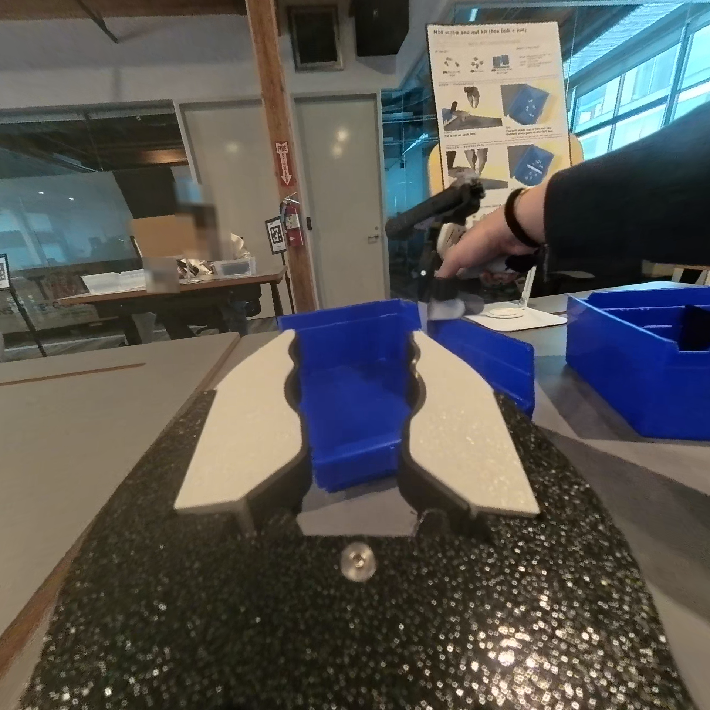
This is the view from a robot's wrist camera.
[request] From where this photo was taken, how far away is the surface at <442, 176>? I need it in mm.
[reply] 612
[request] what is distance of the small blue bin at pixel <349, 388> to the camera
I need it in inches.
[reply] 16.9
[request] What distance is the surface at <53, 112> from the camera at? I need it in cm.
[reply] 306.7
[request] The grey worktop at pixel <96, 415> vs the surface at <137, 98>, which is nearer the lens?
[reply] grey worktop at pixel <96, 415>
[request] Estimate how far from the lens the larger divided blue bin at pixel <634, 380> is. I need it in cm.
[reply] 29.2
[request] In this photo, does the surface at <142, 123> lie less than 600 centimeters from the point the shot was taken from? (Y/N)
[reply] Y
